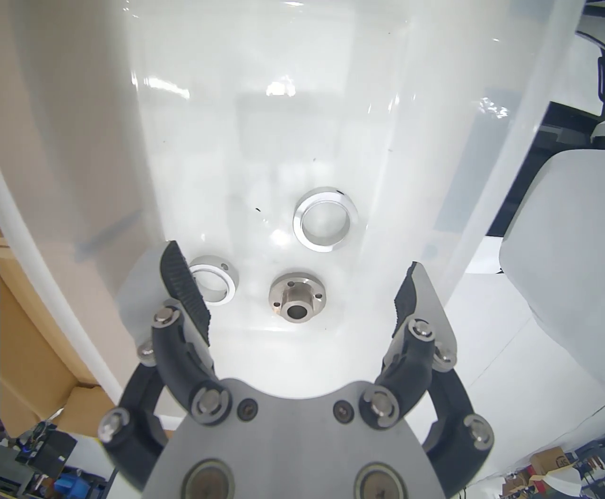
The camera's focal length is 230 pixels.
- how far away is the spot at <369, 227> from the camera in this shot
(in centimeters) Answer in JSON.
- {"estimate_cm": 19}
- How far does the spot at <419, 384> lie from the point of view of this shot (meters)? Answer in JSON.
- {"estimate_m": 0.07}
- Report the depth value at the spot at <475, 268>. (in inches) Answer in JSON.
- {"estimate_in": 25}
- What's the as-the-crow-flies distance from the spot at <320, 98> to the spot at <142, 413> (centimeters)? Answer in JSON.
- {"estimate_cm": 18}
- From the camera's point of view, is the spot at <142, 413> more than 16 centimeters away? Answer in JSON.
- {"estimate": false}
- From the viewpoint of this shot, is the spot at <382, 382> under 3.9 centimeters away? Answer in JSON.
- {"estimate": false}
